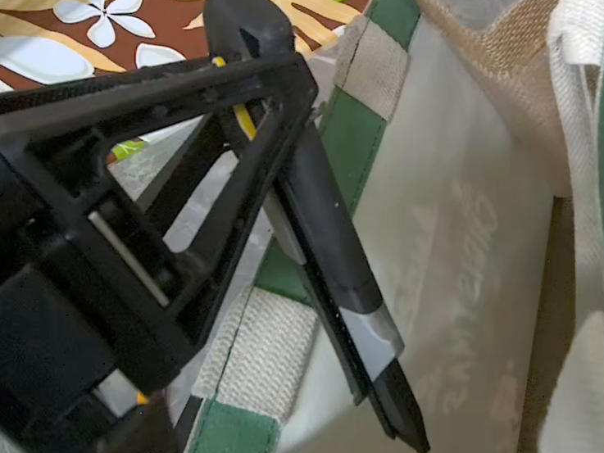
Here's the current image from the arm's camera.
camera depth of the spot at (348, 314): 19 cm.
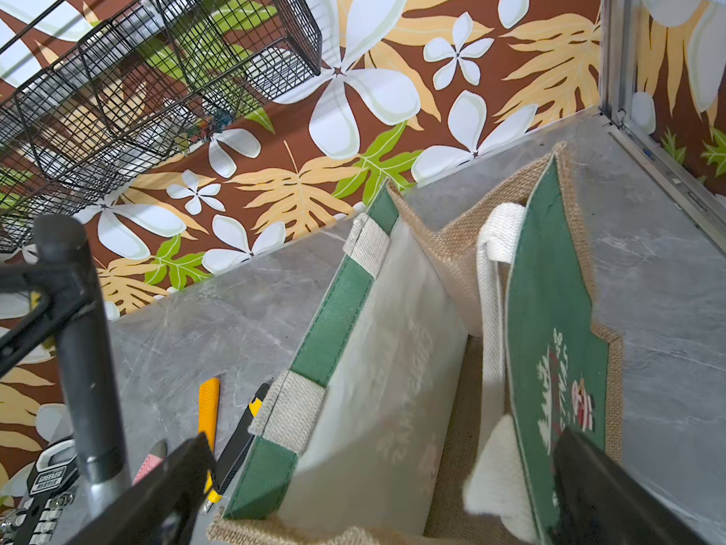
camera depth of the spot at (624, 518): 7 cm.
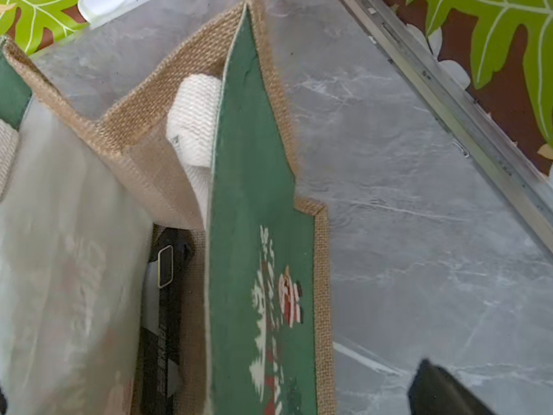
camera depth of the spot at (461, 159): 40 cm.
